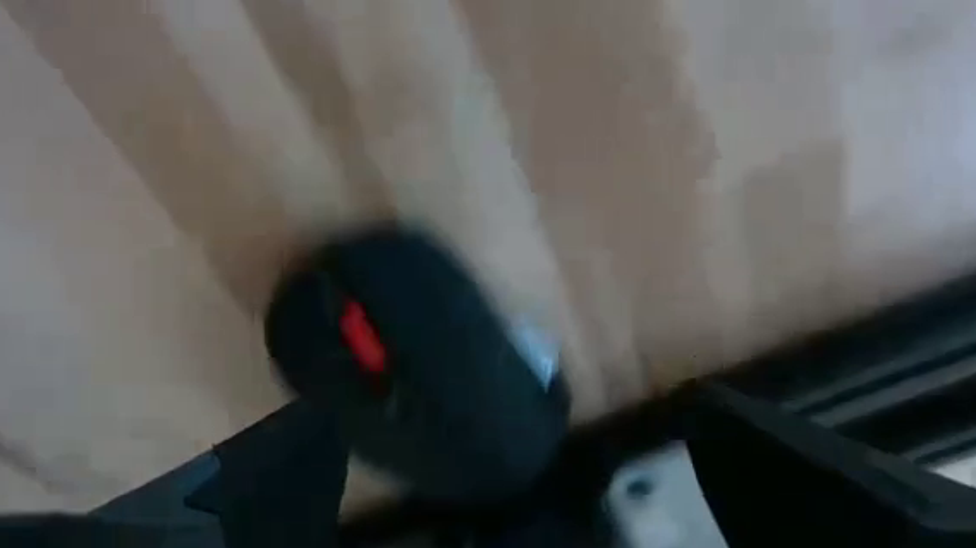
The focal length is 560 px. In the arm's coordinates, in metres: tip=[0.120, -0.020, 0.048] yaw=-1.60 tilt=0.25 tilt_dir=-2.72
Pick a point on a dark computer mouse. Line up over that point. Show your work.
Dark computer mouse: at (390, 340)
Going straight down, the gripper lands at: (493, 265)
Error right in the picture: about -0.029 m
Error up in the picture: about -0.005 m
Picture right, in the arm's axes = (cos(yaw), sin(yaw)) = (cos(-1.60), sin(-1.60)) = (-0.029, -1.000)
Picture up, in the arm's axes = (-sin(yaw), cos(yaw)) = (1.000, -0.029)
Move = error right * picture right + error up * picture up = -0.029 * (-0.029, -1.000) + (-0.005) * (1.000, -0.029) = (-0.004, 0.029) m
Goal = tip + move = (0.120, -0.020) + (-0.004, 0.029) = (0.116, 0.009) m
Length of the move = sqrt((-0.004)^2 + 0.029^2) = 0.029 m
Lined up to begin with (within 0.02 m)? 0.029 >= 0.02, so no
